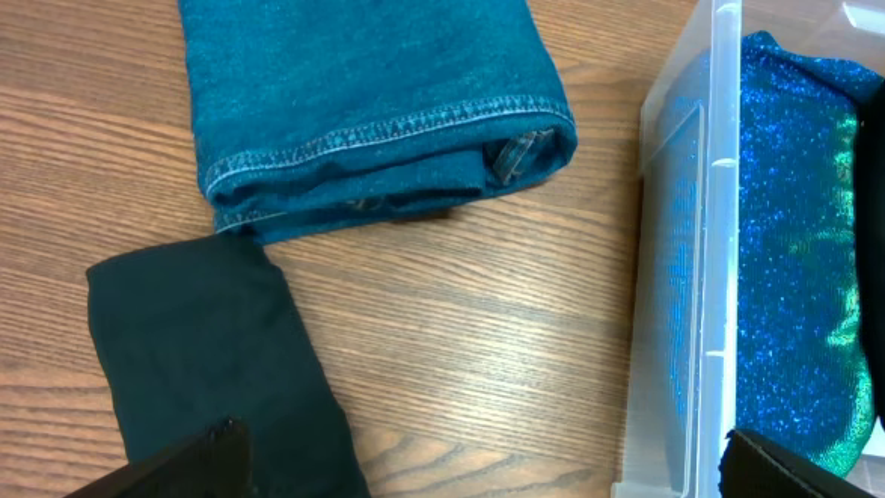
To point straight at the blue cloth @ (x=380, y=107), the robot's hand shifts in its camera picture up.
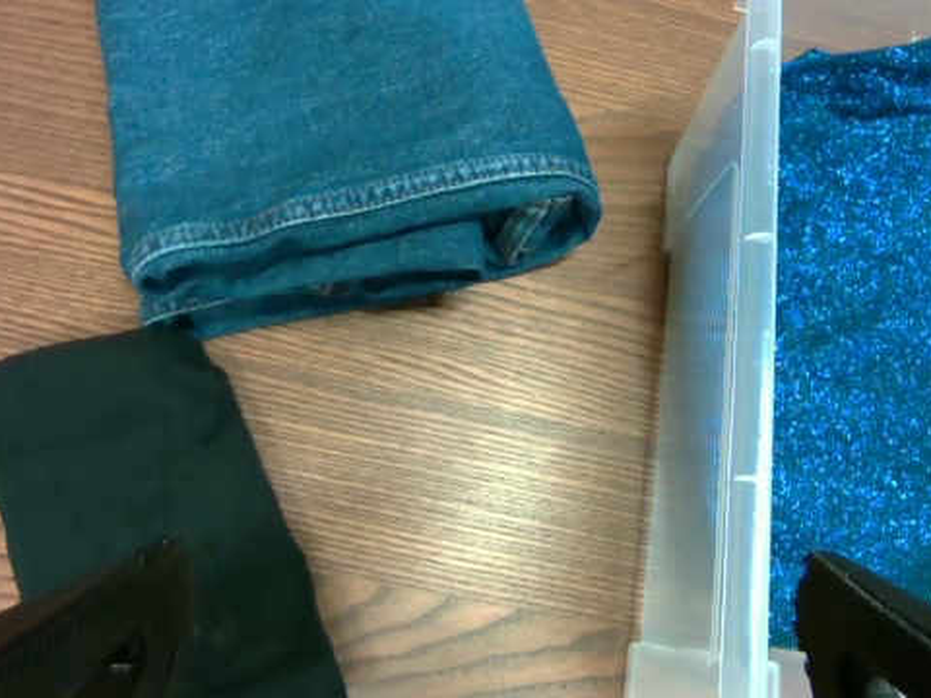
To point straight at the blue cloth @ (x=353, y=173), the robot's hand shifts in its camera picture up.
